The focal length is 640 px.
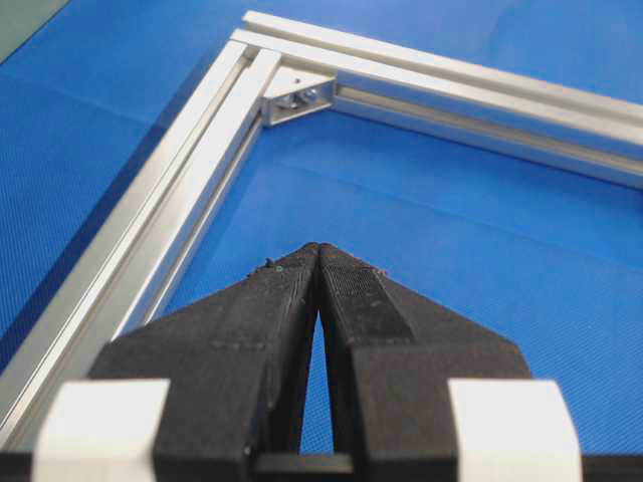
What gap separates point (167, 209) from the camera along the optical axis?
0.847 ft

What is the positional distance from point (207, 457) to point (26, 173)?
0.272 meters

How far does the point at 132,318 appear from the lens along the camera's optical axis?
231mm

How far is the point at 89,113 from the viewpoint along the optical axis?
1.069 feet

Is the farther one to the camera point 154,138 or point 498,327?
point 154,138

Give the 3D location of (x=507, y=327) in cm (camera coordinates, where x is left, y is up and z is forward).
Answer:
(-8.2, -3.8, 26.5)

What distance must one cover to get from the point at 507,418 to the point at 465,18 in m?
0.381

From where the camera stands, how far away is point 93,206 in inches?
11.37

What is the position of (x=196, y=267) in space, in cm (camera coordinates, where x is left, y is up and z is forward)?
(4.8, -1.3, 27.2)

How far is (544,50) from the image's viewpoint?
388 millimetres

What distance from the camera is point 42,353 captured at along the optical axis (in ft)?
0.696

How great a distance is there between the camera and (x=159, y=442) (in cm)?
6.2

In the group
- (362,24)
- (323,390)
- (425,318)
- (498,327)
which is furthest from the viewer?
(362,24)

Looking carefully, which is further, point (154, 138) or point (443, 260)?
point (154, 138)

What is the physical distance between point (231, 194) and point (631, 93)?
0.794 feet

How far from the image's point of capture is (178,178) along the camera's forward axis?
278 mm

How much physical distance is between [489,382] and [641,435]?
0.209 metres

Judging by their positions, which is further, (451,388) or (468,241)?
(468,241)

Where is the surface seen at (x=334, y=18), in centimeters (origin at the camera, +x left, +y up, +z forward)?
(-1.5, 13.4, 39.3)

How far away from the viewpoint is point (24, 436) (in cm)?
20.2

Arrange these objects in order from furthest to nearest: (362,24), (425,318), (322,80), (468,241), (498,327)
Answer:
(362,24) → (322,80) → (468,241) → (498,327) → (425,318)

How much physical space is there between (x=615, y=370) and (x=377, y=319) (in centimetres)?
20.6

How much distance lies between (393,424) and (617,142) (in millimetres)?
285
